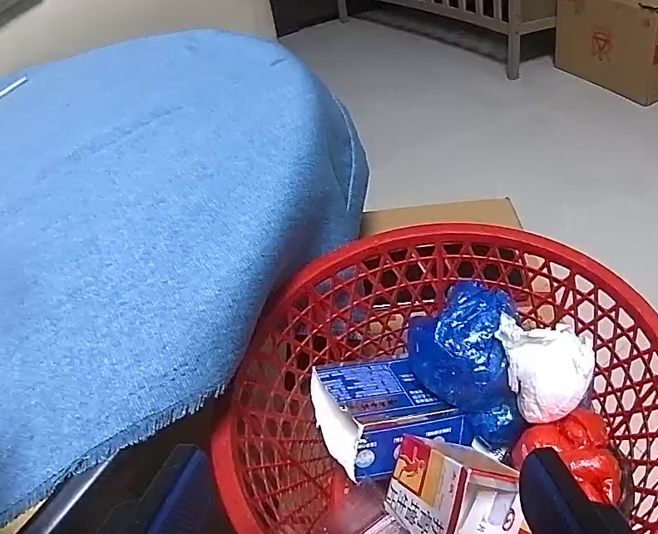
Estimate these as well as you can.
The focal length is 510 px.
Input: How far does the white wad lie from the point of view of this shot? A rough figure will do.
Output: Approximately 24 centimetres.
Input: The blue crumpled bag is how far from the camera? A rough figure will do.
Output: It's about 27 centimetres away.
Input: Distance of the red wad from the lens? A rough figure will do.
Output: That's 23 centimetres.
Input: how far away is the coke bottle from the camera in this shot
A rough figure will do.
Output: I can't see the coke bottle here.
